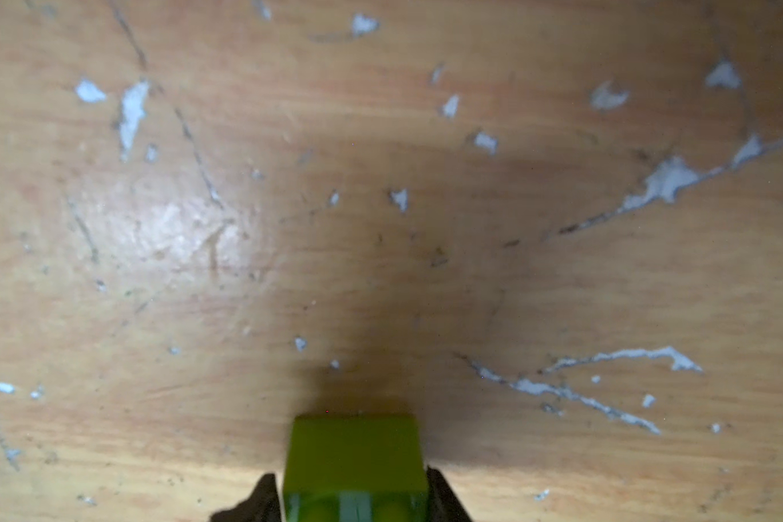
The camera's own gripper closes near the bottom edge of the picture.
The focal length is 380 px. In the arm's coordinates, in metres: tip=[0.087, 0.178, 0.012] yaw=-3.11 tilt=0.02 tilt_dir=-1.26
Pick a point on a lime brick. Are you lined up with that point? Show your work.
Lime brick: at (353, 450)
Spot straight below the gripper: (343, 493)
Gap right in the image ≈ 0.002 m
Gap up in the image ≈ 0.013 m
Image right, in the arm's axes = (cos(yaw), sin(yaw)) = (cos(-3.11), sin(-3.11)) = (-1.000, -0.032)
Image up, in the arm's axes = (-sin(yaw), cos(yaw)) = (0.032, -1.000)
Move = gap right · image right + gap up · image up = 0.002 · (-1.000, -0.032) + 0.013 · (0.032, -1.000) = (-0.002, -0.013) m
Target = tip + move = (0.087, 0.178) + (-0.002, -0.013) = (0.085, 0.165) m
Distance to move = √((-0.002)² + (-0.013)²) = 0.013 m
Lined up (within 0.02 m)? 0.013 < 0.02, so yes
